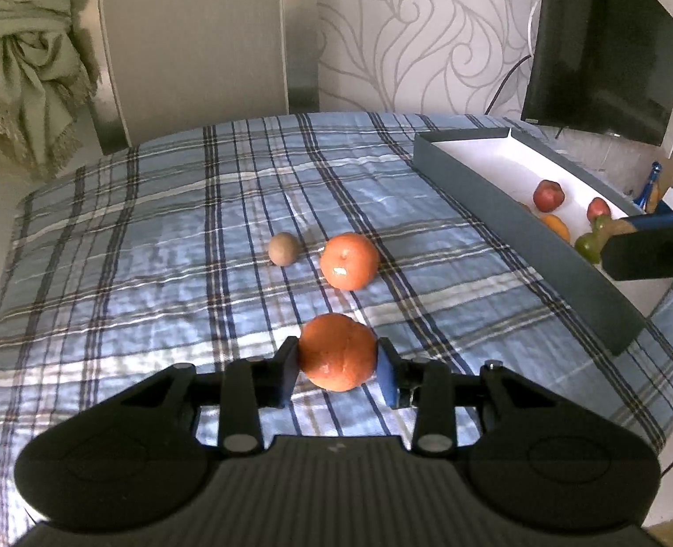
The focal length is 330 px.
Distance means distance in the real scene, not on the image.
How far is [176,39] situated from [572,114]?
0.87 m

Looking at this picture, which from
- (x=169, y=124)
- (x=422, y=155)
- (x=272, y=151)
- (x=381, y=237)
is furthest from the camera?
(x=169, y=124)

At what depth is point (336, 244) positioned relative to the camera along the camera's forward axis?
21.9 cm

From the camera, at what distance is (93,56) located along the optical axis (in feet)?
1.06

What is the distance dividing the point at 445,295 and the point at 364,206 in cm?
12.1

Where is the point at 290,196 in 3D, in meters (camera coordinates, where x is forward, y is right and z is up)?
(0.319, -0.045, 0.076)

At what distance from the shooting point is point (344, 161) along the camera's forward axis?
1.221 feet

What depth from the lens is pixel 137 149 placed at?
35.2 cm

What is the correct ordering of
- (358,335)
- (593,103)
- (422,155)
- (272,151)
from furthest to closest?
(593,103) → (272,151) → (422,155) → (358,335)

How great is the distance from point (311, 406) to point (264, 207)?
0.658 feet

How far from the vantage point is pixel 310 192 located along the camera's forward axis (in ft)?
1.06

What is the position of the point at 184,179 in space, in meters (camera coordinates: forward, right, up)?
(0.346, -0.178, 0.110)

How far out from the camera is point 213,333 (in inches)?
8.09

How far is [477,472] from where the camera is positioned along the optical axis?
0.05m

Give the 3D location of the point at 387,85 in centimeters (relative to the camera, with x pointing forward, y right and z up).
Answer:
(56.3, 9.9, 36.5)

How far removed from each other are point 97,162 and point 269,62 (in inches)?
11.89

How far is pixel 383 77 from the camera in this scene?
21.66 inches

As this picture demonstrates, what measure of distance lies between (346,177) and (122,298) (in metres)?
0.25

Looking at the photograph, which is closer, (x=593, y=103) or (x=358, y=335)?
(x=358, y=335)

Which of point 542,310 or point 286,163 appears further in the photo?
point 286,163

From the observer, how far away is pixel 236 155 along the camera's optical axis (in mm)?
373

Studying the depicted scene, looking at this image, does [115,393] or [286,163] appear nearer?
[115,393]

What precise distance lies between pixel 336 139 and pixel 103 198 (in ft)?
1.03
